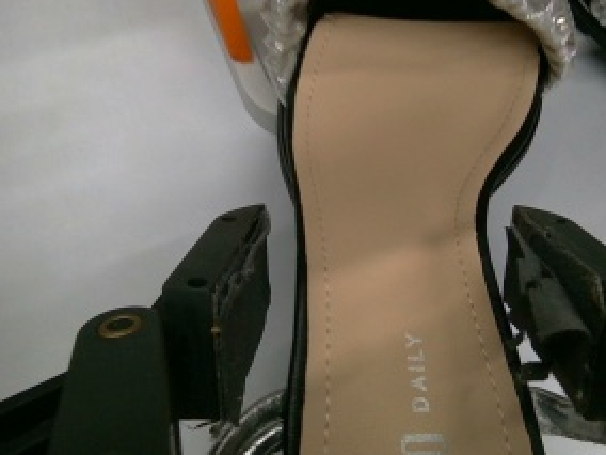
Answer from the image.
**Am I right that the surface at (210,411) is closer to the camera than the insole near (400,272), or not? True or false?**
true

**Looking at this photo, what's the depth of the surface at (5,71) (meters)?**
Somewhere near 0.177 m.

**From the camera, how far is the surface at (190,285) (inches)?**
Approximately 2.9 in.

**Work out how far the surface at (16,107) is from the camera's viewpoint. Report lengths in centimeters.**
That's 17.2 cm.

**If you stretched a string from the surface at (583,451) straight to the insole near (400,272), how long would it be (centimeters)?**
Close to 8.7 cm.

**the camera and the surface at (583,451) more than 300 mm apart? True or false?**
false

